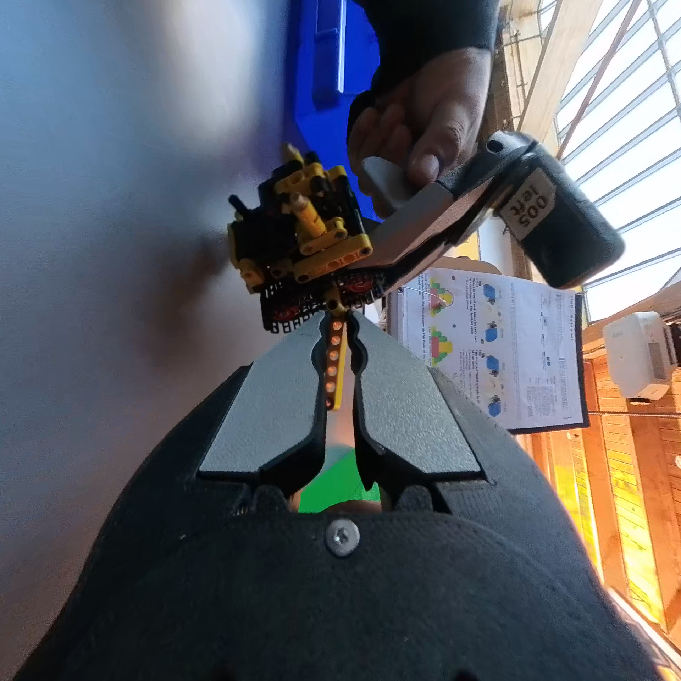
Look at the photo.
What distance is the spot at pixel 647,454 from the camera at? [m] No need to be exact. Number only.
3.40
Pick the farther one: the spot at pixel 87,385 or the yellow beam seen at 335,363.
yellow beam seen at 335,363
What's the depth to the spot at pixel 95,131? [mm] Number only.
108
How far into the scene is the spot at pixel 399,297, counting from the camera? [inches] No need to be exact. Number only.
18
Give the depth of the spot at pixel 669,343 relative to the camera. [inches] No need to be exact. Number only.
94
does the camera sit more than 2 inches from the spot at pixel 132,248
Yes.
